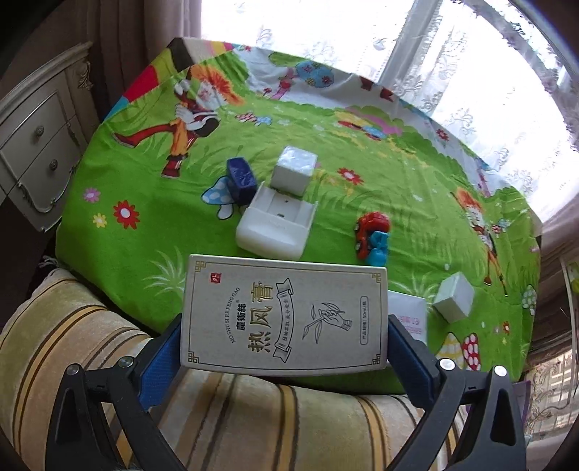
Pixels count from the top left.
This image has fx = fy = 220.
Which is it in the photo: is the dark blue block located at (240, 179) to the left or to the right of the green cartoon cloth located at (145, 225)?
right
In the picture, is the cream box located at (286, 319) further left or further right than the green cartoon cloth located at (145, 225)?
right
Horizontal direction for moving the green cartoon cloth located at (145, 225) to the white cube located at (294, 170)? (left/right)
right
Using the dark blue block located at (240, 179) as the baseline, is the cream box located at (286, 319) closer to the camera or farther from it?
closer
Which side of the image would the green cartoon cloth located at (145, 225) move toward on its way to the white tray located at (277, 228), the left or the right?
right
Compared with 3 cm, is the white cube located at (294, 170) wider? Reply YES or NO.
YES
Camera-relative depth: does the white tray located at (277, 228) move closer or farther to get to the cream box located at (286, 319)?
closer
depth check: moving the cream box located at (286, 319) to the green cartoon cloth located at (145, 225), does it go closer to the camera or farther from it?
farther
